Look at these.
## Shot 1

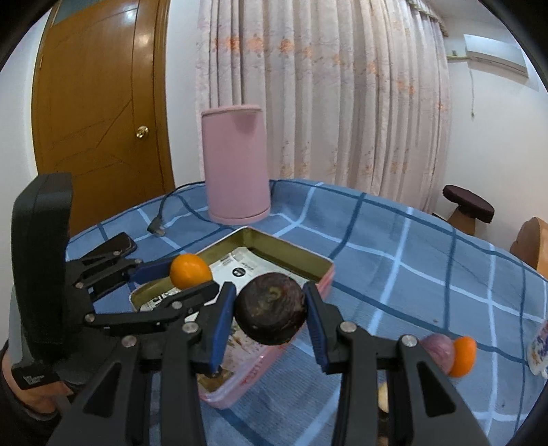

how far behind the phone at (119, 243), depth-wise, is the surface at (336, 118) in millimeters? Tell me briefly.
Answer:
Measured from the camera, the surface at (336, 118) sits behind the phone at (119, 243) by 772 millimetres.
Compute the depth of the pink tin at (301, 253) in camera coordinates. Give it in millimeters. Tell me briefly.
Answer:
In camera coordinates, the pink tin at (301, 253) has a depth of 264 millimetres.
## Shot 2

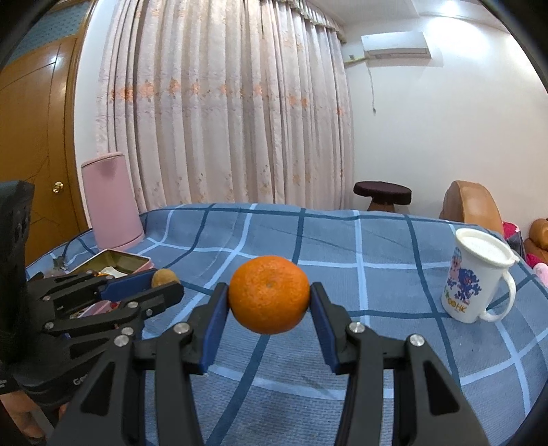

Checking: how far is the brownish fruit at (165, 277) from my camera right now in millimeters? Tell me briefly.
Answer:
The brownish fruit at (165, 277) is at a depth of 152 millimetres.
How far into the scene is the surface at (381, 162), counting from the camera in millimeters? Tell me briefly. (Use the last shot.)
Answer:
The camera sees the surface at (381, 162) at a depth of 2077 millimetres.
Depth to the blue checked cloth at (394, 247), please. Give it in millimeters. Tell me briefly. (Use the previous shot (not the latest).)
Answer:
The estimated depth of the blue checked cloth at (394, 247) from the camera is 324 millimetres.
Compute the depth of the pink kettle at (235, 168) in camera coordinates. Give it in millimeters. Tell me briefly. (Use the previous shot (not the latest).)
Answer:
From where the picture was taken, the pink kettle at (235, 168) is about 367 millimetres away.
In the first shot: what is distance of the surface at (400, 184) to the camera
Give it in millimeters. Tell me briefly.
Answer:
Seen from the camera, the surface at (400, 184) lies at a depth of 1606 millimetres.
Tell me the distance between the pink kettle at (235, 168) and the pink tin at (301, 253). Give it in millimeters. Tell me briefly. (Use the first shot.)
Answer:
Straight-line distance, the pink kettle at (235, 168) to the pink tin at (301, 253): 202 millimetres.
